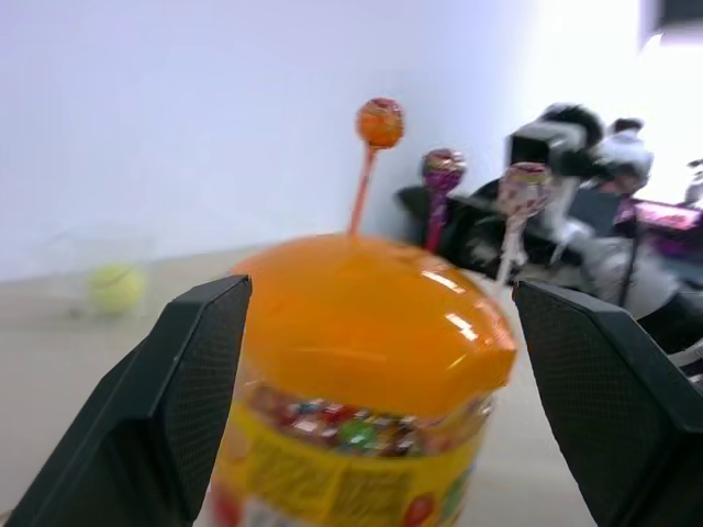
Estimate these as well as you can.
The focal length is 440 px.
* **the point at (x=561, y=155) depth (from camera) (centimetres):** 30
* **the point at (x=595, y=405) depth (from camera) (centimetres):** 7
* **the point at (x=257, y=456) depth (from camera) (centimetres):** 16
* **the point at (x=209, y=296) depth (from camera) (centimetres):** 8
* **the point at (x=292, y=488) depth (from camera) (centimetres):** 16
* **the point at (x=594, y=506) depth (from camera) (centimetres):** 7
